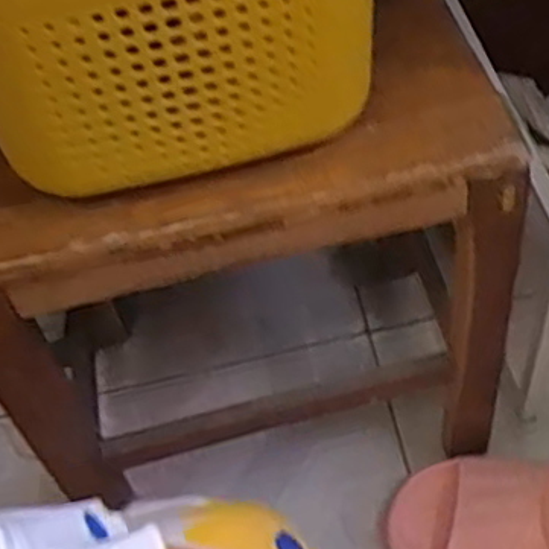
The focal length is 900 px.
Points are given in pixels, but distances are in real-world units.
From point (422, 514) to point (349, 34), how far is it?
49.2 centimetres

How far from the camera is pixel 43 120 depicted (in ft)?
1.472

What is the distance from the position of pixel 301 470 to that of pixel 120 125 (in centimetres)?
50.8

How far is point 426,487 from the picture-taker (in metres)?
0.818

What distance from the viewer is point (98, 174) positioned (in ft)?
1.589

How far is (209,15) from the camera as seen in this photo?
0.419m

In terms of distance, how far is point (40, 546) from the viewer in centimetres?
31.7

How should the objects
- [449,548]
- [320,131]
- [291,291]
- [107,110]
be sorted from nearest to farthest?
[107,110]
[320,131]
[449,548]
[291,291]

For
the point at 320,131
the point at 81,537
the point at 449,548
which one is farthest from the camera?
the point at 449,548

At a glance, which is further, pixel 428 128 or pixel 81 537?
pixel 428 128

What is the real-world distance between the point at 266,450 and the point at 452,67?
0.479 meters

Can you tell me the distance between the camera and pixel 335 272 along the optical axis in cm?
100.6

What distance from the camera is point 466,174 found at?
1.683ft

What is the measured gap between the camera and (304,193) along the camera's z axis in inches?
20.20

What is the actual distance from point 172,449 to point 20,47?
0.390 metres

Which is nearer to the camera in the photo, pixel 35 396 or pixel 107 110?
pixel 107 110

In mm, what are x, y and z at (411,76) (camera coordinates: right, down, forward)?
(87, -126, 559)

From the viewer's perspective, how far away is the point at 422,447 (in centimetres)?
84.8

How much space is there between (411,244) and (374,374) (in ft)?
0.949

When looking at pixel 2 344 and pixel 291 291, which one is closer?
pixel 2 344

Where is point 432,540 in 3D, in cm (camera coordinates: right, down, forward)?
(13.6, 22.7, 78.3)

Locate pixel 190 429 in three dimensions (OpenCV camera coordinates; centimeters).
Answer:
(-6.3, 11.8, 71.6)

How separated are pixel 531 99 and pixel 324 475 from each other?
0.499 metres
